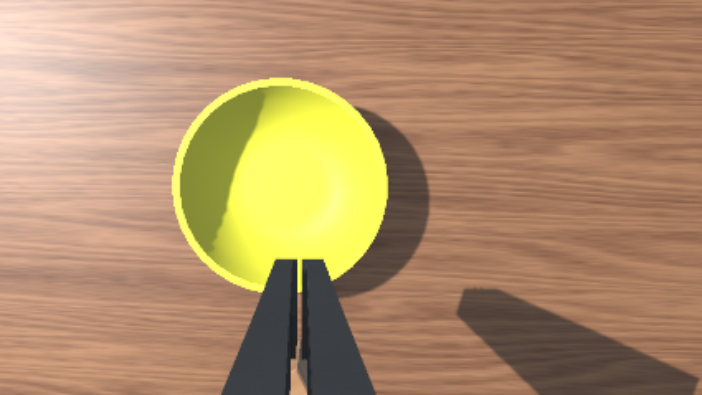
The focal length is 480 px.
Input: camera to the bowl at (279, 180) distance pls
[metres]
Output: 0.219 metres
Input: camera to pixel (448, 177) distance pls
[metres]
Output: 0.219 metres
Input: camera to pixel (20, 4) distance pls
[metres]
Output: 0.228 metres
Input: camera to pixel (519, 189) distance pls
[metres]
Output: 0.217 metres
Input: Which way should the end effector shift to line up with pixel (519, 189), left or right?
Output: right
